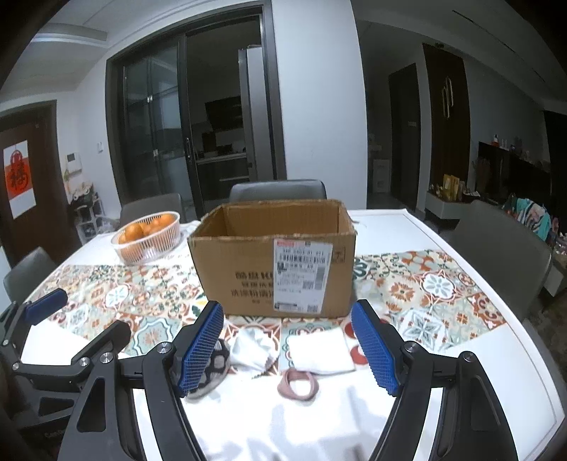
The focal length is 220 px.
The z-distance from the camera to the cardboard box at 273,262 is 11.1 inches.
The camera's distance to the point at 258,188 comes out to 30.6 inches.
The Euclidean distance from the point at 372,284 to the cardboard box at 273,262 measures 8.5 inches.
